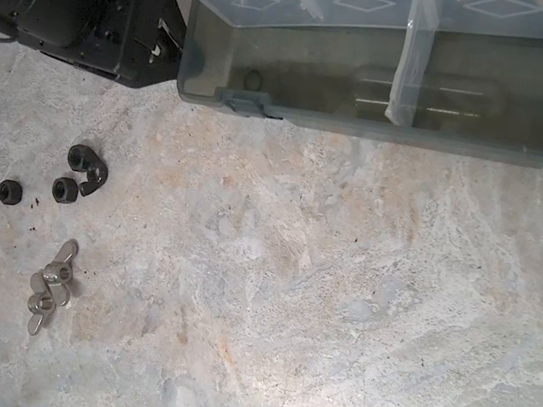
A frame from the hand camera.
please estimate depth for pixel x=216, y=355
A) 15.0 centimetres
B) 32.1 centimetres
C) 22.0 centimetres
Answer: B
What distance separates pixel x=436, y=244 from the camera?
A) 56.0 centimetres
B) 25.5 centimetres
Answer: B
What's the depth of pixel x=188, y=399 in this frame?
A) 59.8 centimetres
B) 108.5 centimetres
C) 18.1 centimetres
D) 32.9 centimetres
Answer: D
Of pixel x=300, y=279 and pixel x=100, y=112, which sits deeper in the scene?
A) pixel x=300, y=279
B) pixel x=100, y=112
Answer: B
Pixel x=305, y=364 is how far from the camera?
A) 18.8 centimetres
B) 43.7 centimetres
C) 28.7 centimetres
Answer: C
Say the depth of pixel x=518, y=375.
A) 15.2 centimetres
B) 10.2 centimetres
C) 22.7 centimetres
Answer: C
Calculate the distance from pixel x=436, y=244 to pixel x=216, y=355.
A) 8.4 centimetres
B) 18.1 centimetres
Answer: B
